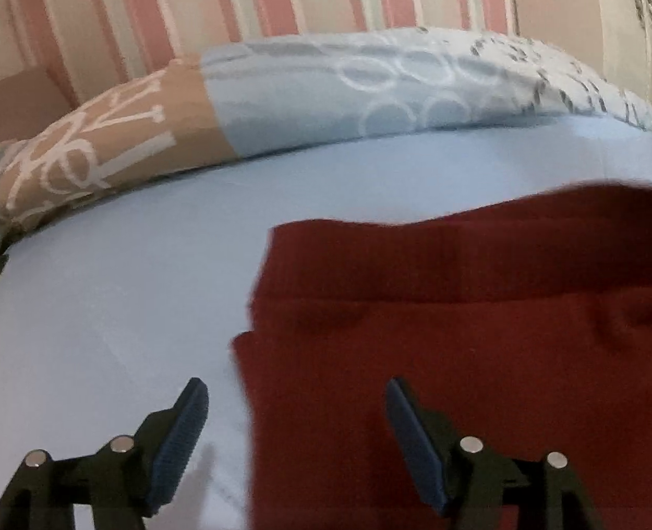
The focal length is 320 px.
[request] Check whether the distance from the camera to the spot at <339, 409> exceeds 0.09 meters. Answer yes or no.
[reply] Yes
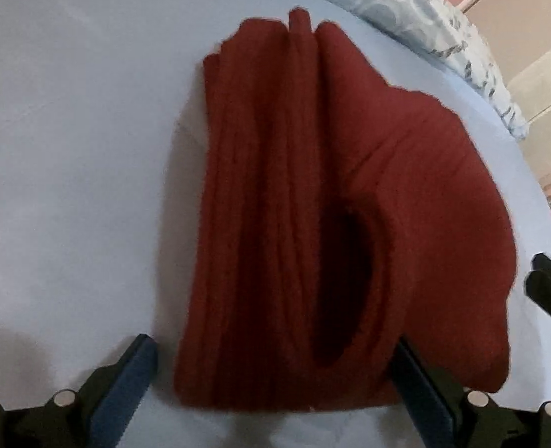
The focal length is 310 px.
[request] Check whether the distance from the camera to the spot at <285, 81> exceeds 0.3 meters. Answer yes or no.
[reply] No
